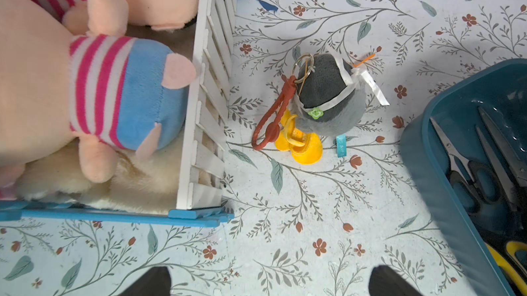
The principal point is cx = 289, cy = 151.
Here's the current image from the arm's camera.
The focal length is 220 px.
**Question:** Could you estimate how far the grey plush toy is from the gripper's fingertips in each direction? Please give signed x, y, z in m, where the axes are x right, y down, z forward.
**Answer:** (0.045, -0.109, 0.109)

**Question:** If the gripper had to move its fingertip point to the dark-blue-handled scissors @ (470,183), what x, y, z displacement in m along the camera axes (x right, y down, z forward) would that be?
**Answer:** (0.224, -0.017, 0.159)

